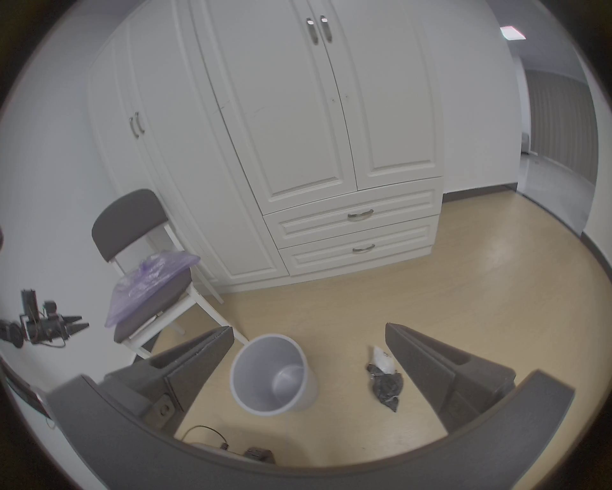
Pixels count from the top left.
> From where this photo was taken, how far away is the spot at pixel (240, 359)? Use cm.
41.5 cm
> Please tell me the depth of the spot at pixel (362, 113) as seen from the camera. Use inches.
17.6 in
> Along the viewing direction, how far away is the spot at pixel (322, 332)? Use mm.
657 mm
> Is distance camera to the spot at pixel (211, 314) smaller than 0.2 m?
no
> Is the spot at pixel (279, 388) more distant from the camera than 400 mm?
yes
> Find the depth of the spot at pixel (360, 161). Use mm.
545 mm
